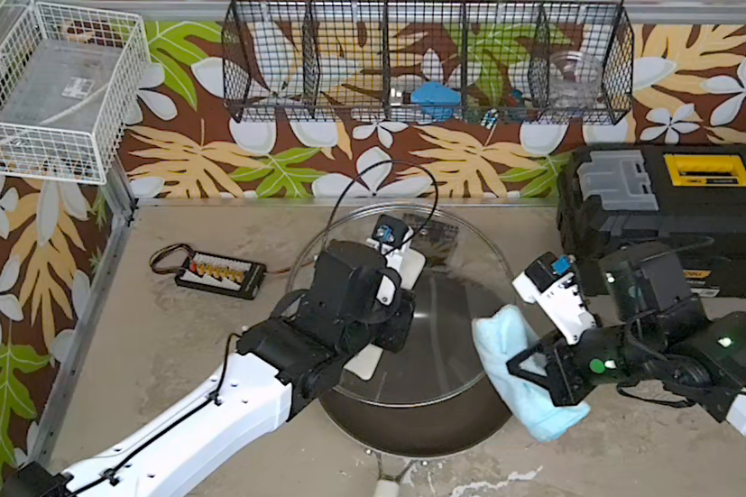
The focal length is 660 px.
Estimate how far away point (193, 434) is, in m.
0.494
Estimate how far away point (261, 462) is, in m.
0.919
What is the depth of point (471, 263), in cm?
112.9
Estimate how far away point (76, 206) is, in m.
1.114
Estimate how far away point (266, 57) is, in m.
0.994
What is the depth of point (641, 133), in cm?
115.9
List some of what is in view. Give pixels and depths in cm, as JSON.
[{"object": "black wire basket", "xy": [390, 48], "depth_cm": 99.1}, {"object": "black parallel charging board", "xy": [205, 271], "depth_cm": 110.8}]
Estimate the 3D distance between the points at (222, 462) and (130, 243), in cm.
77.0
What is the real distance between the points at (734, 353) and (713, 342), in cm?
1.9
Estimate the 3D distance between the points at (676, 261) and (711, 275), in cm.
51.8
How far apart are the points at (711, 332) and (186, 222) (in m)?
0.959
